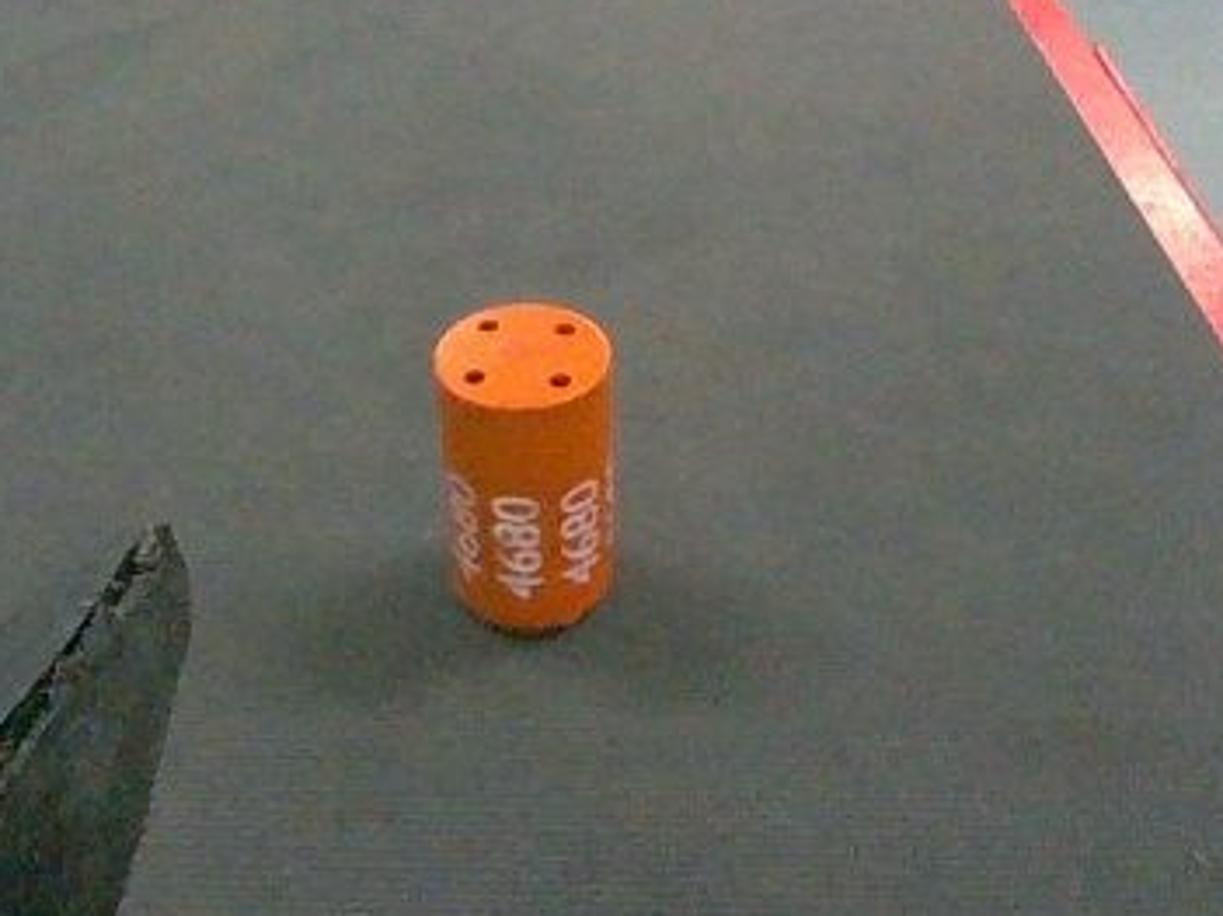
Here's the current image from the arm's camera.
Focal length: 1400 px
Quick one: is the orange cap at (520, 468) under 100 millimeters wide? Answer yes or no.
yes
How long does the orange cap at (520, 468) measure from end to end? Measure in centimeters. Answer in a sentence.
The longest measurement of the orange cap at (520, 468) is around 9 centimeters.
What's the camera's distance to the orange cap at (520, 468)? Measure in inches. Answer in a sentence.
The depth of the orange cap at (520, 468) is 13 inches.
